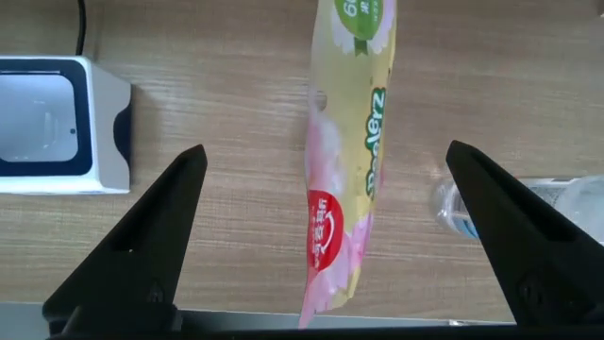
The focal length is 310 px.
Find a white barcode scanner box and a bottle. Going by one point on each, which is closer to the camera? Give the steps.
White barcode scanner box: at (66, 100), depth: about 23.6 cm
Bottle: at (573, 195), depth: about 17.0 cm
Compare the depths: 17.0 < 23.6
Closer to the camera: bottle
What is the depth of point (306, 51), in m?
0.309
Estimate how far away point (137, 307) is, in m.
0.063
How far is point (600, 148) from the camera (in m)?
0.325
